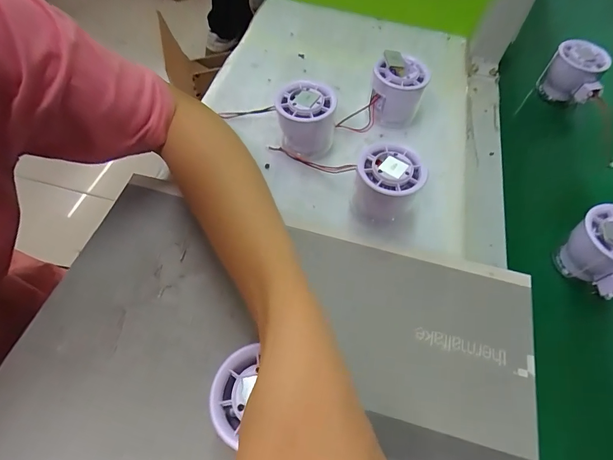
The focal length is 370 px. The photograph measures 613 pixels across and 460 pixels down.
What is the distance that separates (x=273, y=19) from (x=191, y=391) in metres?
0.477

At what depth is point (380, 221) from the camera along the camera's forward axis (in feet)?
1.118

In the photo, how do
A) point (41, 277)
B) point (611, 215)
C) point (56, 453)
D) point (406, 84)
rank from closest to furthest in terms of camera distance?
point (56, 453)
point (611, 215)
point (406, 84)
point (41, 277)

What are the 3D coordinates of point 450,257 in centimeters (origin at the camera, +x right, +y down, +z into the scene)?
(12.4, 2.4, 32.1)

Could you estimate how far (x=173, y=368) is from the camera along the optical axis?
0.267 meters

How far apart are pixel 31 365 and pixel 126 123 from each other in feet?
0.607

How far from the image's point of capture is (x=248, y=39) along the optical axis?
48.7 cm

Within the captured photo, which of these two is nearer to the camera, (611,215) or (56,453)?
(56,453)

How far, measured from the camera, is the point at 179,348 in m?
0.272

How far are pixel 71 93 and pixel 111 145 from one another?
4.3 cm

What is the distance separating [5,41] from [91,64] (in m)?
0.044

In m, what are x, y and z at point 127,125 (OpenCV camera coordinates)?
(-0.131, -0.076, 0.273)

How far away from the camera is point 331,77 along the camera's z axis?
0.480 m

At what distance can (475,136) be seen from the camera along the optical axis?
16.59 inches

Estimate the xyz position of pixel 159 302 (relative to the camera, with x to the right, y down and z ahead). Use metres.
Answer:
(-0.114, 0.056, 0.287)

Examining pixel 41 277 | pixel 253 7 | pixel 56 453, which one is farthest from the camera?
pixel 253 7

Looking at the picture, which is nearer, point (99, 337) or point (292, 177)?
point (99, 337)

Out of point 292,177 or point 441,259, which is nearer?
point 441,259

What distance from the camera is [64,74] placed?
24.0 centimetres

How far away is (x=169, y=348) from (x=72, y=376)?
2.64 inches

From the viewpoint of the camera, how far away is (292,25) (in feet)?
1.667

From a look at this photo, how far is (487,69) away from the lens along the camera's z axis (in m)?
0.487

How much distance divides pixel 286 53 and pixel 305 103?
17.3 cm
